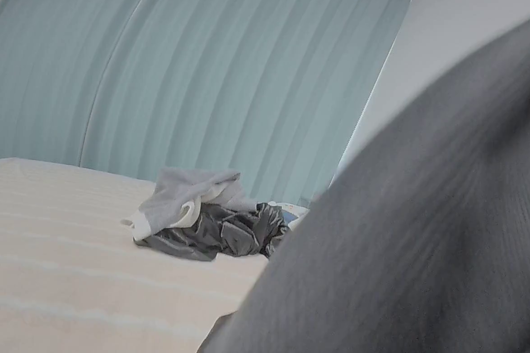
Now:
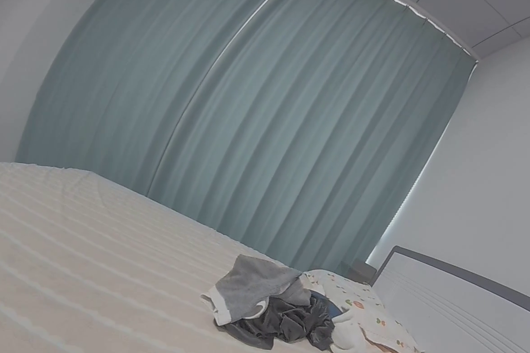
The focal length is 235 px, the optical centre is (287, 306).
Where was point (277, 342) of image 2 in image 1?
[221, 256]
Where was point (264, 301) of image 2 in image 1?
[192, 203]
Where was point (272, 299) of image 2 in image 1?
[206, 204]
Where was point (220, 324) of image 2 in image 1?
[138, 239]
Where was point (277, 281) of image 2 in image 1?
[207, 183]
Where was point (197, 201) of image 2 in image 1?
[133, 161]
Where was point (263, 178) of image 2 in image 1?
[199, 122]
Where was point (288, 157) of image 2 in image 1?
[223, 94]
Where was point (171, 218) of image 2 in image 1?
[101, 176]
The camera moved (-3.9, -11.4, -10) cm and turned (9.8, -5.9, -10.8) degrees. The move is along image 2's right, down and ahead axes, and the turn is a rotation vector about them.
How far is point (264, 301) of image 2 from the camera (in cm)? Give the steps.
In image 1: (192, 203)
Lens distortion: too large to triangulate
Estimated depth ≈ 47.5 cm
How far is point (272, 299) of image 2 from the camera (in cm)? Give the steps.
In image 1: (206, 204)
Lens distortion: too large to triangulate
Estimated depth ≈ 52.1 cm
